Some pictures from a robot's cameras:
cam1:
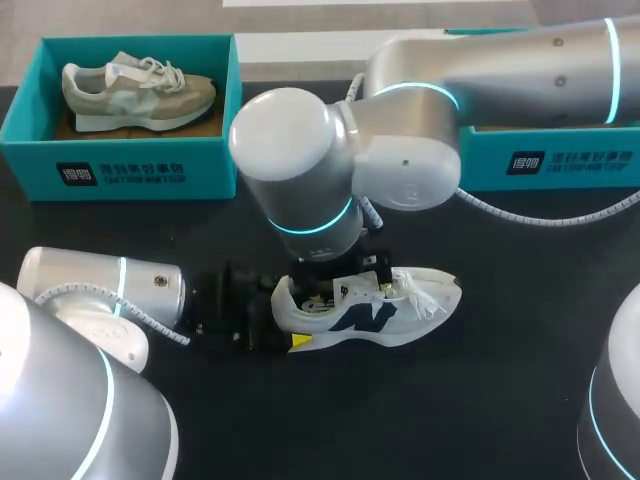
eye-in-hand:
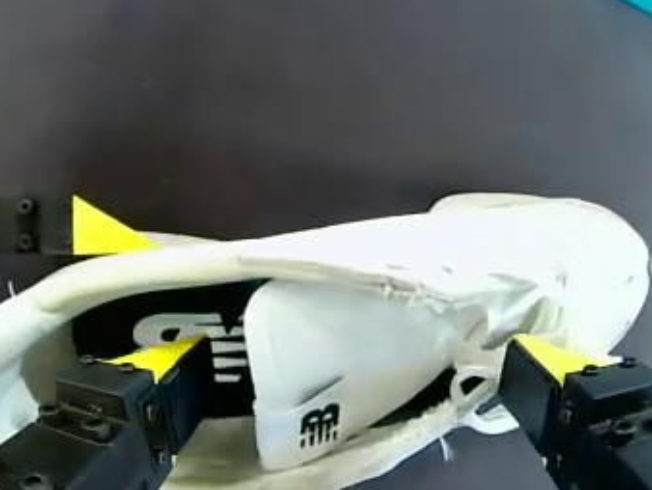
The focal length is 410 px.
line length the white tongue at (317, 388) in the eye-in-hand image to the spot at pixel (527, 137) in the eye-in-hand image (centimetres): 19.6
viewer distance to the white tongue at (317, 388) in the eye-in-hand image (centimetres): 9.4
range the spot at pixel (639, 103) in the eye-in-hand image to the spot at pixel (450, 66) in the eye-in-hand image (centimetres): 17.6
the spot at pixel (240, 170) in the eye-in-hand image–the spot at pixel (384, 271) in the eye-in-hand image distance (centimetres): 11.6
